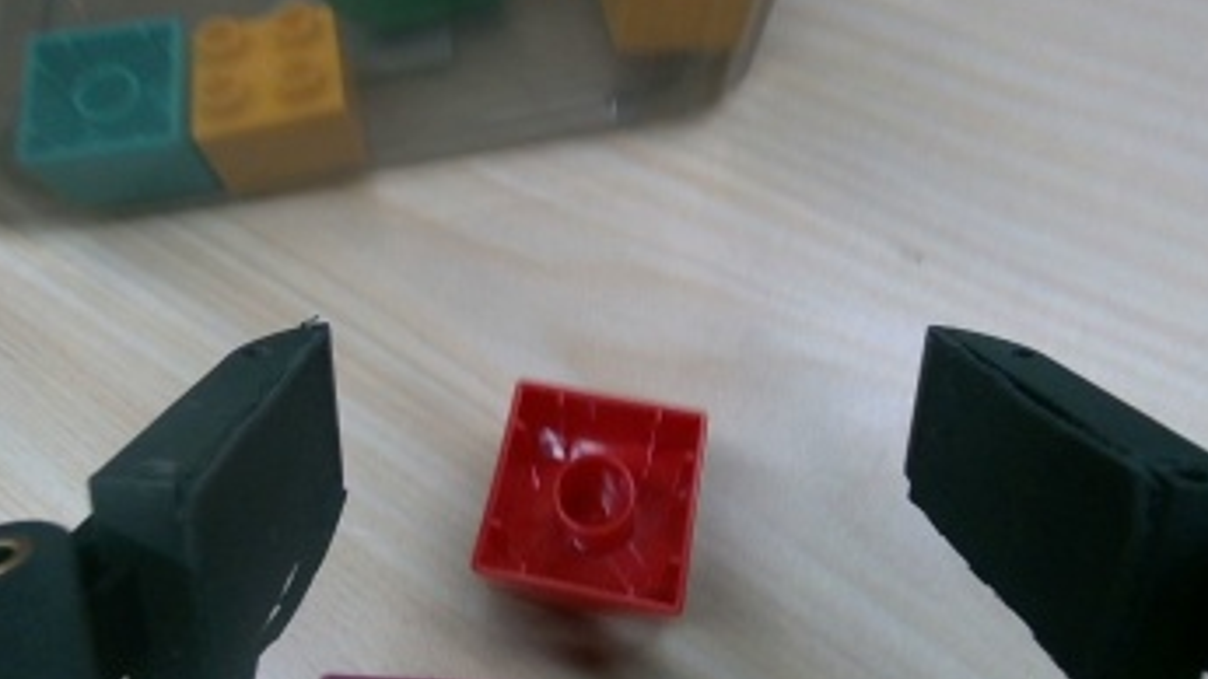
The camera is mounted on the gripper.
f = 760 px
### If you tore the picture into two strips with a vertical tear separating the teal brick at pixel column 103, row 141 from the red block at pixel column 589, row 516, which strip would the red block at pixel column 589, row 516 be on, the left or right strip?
Right

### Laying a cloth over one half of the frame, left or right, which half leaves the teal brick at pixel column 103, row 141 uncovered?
Right

